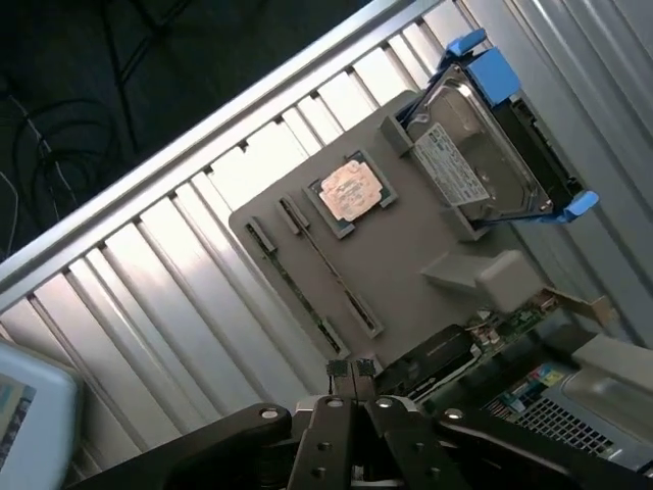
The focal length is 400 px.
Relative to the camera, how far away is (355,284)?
0.34m

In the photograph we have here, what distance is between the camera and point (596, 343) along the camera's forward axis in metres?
0.30

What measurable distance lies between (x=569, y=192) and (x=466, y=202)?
8.8cm

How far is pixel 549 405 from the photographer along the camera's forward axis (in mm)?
298

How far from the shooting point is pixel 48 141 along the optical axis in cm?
110.6

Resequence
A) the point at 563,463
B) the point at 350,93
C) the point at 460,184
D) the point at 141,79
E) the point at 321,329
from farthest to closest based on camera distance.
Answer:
the point at 141,79
the point at 350,93
the point at 321,329
the point at 460,184
the point at 563,463

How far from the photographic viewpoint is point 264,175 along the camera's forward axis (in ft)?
1.14

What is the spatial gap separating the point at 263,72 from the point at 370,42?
32.63 inches

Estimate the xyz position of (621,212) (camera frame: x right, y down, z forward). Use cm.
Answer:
(26.7, -3.3, 35.7)

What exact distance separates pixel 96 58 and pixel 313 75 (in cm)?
104.7

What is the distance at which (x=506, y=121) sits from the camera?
206 millimetres

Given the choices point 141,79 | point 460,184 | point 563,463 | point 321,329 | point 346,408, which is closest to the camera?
point 563,463

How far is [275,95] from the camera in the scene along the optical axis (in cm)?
34.8

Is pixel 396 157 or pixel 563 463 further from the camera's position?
pixel 396 157

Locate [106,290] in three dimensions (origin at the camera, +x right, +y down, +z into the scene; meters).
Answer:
(-0.189, 0.035, 0.345)

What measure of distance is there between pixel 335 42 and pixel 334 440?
0.34 metres

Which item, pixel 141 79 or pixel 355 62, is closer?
pixel 355 62

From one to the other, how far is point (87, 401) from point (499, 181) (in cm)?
37.0

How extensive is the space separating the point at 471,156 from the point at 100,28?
1.25 metres

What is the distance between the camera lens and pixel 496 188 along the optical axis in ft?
0.79

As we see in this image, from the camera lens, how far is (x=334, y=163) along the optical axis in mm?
341

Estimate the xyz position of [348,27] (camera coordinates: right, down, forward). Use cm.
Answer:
(2.0, -19.5, 34.9)

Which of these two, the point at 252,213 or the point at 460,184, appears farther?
the point at 252,213
